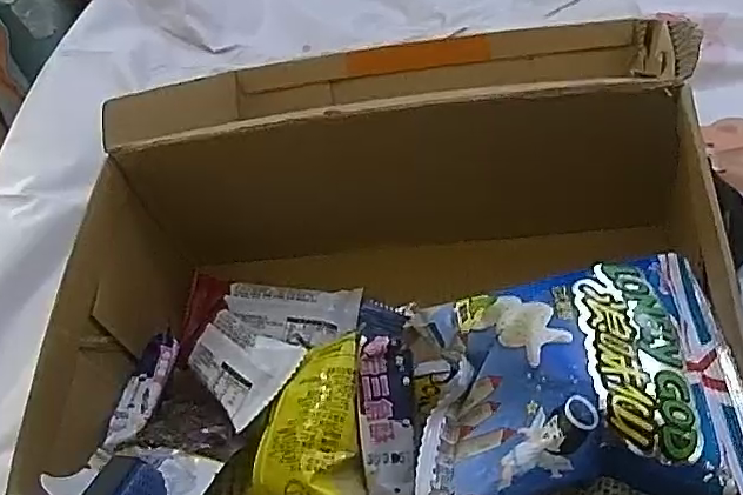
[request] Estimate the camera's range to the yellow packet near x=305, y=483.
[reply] Roughly 24.2 centimetres.
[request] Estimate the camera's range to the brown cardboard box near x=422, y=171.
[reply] Roughly 34.4 centimetres.
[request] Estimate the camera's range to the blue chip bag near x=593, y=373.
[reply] Roughly 21.4 centimetres.
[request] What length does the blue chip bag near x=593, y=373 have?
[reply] 10.3 centimetres, roughly.
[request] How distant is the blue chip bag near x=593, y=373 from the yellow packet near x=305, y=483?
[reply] Somewhere around 10.8 centimetres.
